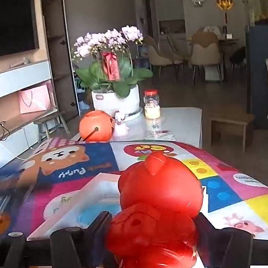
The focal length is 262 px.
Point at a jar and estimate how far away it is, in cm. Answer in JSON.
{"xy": [152, 104], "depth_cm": 134.4}
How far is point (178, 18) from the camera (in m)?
5.00
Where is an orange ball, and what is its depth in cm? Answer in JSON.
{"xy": [96, 125], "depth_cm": 105.5}
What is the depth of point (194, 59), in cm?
374.6
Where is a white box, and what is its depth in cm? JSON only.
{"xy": [80, 202], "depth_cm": 41.6}
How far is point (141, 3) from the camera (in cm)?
493.4
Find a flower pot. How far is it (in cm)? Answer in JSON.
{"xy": [111, 94], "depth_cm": 129.5}
